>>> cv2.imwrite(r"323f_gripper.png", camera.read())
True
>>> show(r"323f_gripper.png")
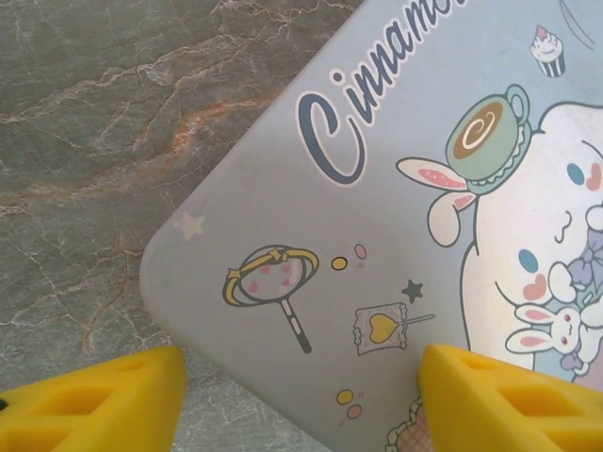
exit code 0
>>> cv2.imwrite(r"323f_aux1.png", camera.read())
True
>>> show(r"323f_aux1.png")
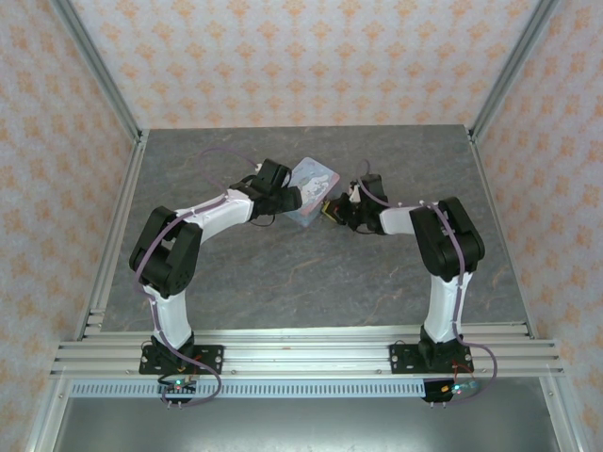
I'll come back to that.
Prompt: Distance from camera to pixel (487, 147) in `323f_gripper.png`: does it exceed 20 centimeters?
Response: No.

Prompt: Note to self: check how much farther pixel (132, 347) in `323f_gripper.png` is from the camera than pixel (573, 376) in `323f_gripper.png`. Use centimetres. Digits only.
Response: 3.2

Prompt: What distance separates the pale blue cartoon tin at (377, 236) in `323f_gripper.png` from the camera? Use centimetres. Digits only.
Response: 9.1

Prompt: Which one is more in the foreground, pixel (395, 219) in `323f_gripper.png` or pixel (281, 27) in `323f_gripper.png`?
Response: pixel (395, 219) in `323f_gripper.png`

